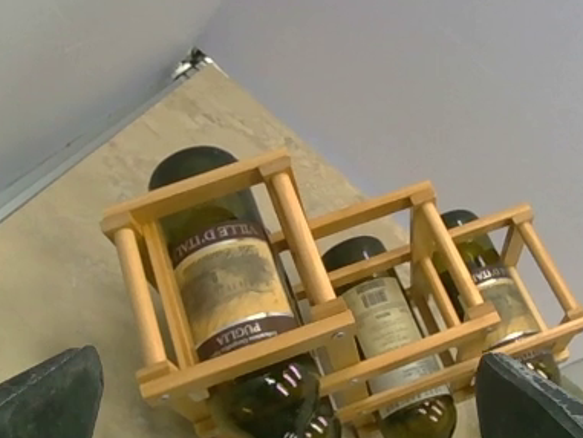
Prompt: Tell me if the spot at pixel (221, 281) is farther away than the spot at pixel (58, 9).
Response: No

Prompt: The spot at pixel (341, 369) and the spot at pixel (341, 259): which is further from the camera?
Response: The spot at pixel (341, 259)

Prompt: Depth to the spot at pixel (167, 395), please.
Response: Approximately 36.8 cm

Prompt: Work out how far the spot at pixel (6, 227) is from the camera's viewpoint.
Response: Approximately 56.8 cm

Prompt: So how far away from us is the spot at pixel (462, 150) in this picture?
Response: Approximately 88.1 cm

